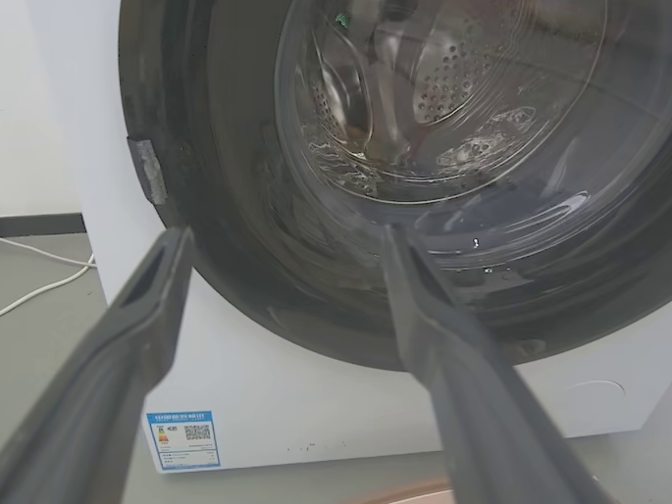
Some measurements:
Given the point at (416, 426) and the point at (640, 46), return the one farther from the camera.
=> The point at (416, 426).
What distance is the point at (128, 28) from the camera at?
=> 26.7 cm.
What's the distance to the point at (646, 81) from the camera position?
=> 36.9 cm.
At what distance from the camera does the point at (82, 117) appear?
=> 31.2 cm.
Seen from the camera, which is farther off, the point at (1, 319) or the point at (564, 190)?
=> The point at (1, 319).
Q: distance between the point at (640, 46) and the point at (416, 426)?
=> 44.9 cm.
